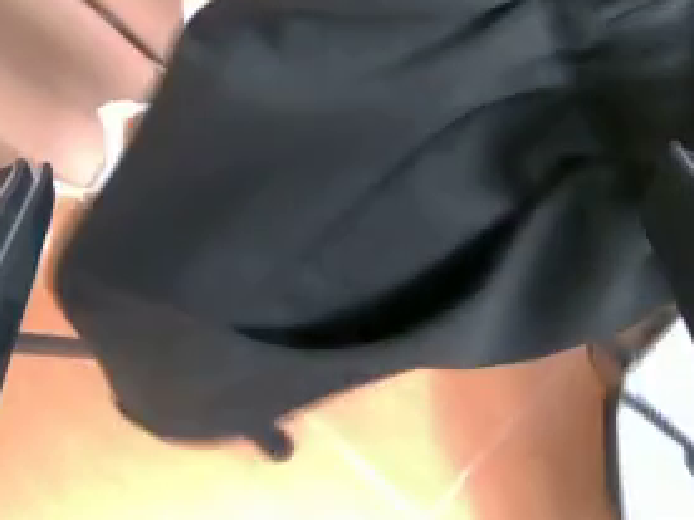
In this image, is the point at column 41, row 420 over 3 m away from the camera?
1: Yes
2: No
2: No
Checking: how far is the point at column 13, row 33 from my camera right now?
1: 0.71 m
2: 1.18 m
2: 1.18 m
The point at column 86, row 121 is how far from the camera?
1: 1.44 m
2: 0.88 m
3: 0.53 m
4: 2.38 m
1: 1.44 m
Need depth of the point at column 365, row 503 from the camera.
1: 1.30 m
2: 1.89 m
1: 1.30 m
